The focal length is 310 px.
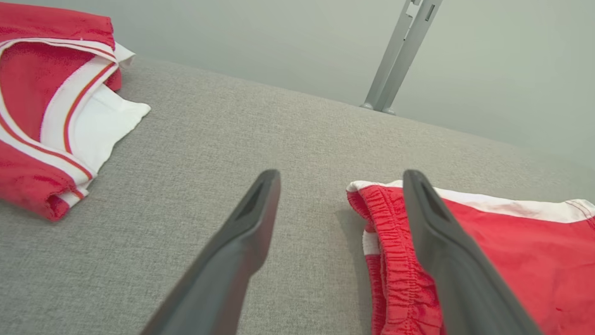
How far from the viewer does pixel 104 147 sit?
265 mm

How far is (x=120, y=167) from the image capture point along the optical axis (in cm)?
26.0

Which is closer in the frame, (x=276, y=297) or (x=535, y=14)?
(x=276, y=297)

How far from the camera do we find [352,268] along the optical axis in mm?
235

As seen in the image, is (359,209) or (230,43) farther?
(230,43)

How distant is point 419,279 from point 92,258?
0.677 feet

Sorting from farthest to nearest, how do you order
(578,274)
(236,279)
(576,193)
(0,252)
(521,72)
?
(521,72) → (576,193) → (578,274) → (0,252) → (236,279)

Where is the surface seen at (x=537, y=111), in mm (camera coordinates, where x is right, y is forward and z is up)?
(646, 759, 152)

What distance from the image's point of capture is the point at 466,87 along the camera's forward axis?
73.5 cm

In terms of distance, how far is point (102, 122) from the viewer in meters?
0.287

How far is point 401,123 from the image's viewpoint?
1.523 ft

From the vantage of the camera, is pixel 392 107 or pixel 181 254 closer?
pixel 181 254

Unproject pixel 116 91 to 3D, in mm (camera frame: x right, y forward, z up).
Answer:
(-190, 340, 81)

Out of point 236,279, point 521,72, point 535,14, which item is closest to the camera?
point 236,279

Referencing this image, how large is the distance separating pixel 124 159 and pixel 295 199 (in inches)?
5.72

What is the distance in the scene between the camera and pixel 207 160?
28.7cm

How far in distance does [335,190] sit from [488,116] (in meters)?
0.703

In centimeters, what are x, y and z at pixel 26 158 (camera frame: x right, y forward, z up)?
(-17.6, 21.1, 0.6)

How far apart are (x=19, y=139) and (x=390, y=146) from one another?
34.6 centimetres

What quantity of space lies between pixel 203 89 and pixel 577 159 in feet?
3.521

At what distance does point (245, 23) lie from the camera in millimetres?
656

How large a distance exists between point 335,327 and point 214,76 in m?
0.361

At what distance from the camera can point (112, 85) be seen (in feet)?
1.074
